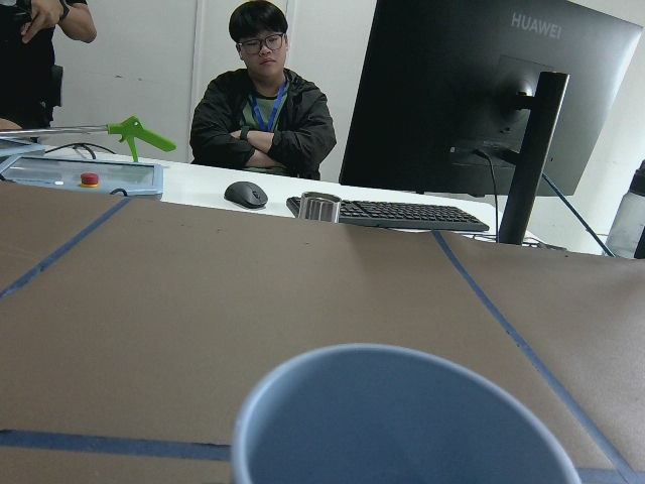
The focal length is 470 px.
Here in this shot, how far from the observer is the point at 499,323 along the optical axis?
0.417 m

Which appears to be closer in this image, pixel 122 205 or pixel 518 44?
pixel 122 205

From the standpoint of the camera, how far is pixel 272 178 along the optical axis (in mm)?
1255

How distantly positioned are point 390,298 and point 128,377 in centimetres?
23.6

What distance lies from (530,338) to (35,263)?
424mm

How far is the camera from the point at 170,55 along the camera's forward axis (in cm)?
230.4

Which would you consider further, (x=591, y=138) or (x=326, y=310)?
(x=591, y=138)

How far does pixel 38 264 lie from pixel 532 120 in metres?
0.652

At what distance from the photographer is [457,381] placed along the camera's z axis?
16.4cm

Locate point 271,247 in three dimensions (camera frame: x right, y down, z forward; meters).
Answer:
(-0.056, 0.008, 0.504)

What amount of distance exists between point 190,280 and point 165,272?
2.6cm

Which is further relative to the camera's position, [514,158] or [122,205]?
[514,158]

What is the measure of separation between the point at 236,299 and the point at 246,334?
5.2 centimetres

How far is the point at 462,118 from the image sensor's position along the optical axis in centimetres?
70.9

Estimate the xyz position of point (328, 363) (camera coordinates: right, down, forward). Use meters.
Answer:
(0.002, 0.044, 0.166)

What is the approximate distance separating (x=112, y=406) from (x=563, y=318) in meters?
0.396

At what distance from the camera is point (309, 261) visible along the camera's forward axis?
0.484 m

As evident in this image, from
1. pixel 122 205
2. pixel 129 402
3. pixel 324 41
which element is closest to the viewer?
pixel 129 402

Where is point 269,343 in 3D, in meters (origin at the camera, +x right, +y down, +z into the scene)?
(-0.039, 0.074, 0.333)

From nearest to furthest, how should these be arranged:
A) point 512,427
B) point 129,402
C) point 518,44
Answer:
point 512,427
point 129,402
point 518,44

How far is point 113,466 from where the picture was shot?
217mm

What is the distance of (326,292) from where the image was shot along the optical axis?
0.422m

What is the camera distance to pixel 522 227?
0.721m
